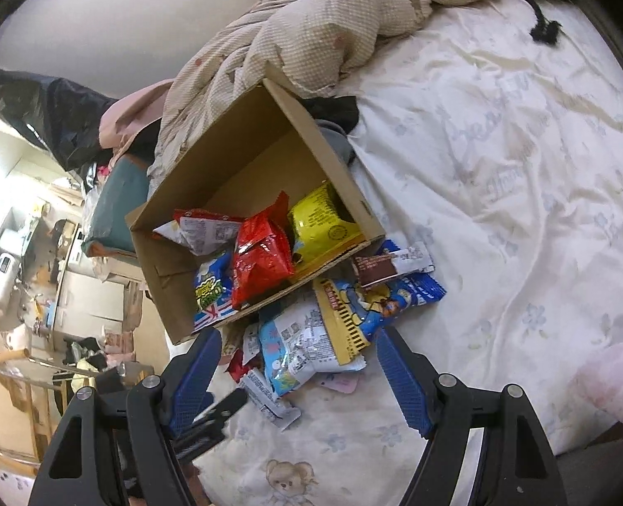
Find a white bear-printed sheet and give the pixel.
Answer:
(516, 196)

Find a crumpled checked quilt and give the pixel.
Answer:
(309, 42)

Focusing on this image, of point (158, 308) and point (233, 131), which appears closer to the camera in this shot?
point (233, 131)

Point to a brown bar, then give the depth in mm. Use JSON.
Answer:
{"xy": [378, 270], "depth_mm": 182}

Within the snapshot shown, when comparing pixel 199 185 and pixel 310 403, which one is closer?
pixel 310 403

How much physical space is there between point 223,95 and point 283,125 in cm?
29.2

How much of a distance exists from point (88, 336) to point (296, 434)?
2.567 meters

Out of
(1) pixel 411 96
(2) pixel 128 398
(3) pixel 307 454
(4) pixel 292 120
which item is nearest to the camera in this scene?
(2) pixel 128 398

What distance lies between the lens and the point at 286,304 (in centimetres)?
24.5

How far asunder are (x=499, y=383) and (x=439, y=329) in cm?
7.5

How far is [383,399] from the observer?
7.83 inches

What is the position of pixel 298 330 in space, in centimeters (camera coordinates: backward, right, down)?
(-22.6, -1.2, 7.1)

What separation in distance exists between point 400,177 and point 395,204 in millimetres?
34

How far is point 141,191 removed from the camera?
2.331 feet

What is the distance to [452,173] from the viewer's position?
8.57 inches

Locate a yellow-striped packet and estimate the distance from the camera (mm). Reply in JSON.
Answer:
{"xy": [342, 323], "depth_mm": 202}

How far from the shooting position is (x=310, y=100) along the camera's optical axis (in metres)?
0.322

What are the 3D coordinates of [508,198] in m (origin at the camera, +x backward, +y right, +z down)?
(-0.174, 0.176, -0.050)

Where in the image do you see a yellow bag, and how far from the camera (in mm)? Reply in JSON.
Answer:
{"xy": [319, 220], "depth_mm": 223}

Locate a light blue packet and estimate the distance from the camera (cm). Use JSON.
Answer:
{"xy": [295, 348], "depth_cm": 21.4}

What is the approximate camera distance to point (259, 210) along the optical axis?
32.5 cm

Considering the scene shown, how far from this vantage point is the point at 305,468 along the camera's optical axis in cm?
20.6

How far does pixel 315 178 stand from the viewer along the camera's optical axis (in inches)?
11.43
